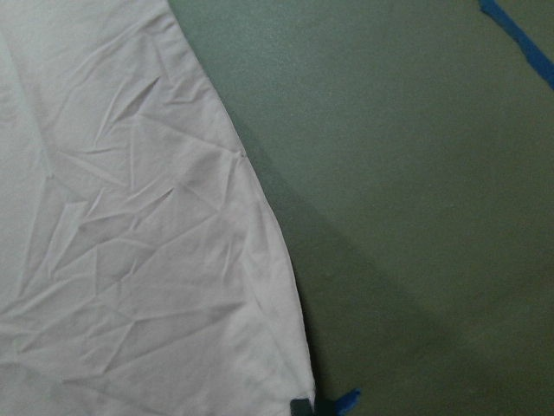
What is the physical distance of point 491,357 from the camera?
19.5 cm

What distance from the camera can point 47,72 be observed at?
0.269 meters

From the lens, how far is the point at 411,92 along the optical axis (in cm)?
23.1

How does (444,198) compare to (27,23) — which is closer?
(444,198)

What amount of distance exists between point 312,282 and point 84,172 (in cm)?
15.5

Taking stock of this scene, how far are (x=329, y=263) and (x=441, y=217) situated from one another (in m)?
0.064

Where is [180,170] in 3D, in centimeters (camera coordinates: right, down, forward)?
(-5.8, -2.2, 23.9)

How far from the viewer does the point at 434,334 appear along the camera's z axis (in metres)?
0.201

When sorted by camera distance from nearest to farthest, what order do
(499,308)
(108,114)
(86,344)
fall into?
(499,308)
(86,344)
(108,114)

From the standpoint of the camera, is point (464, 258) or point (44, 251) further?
point (44, 251)

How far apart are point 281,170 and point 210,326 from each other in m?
0.095

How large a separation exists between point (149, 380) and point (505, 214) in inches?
8.18

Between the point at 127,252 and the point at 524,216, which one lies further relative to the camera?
the point at 127,252

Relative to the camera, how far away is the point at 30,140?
0.848 feet

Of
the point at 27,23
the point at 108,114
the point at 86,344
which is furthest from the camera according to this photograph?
the point at 27,23

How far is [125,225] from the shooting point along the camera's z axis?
0.774 feet

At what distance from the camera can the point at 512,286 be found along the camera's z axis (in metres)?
0.200

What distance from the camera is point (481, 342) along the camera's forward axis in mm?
197

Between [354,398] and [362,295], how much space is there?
0.050 m

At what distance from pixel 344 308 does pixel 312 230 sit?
45 millimetres

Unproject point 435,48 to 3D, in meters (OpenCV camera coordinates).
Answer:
(0.093, -0.093, 0.236)

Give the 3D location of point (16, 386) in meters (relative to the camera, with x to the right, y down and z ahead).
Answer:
(-0.147, 0.101, 0.224)

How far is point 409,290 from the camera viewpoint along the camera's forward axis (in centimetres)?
20.7
